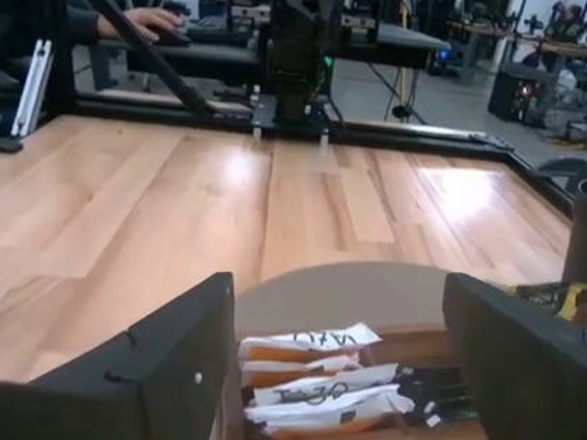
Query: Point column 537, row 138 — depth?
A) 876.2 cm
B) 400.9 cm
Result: B
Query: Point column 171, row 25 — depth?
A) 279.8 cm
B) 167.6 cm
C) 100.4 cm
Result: C
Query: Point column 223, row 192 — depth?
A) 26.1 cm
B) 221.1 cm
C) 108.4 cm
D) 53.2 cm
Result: D
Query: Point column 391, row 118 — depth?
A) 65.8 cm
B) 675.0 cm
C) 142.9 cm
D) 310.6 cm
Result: C
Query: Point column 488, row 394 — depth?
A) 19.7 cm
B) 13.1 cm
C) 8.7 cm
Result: C
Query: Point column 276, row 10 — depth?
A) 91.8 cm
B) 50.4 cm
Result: B
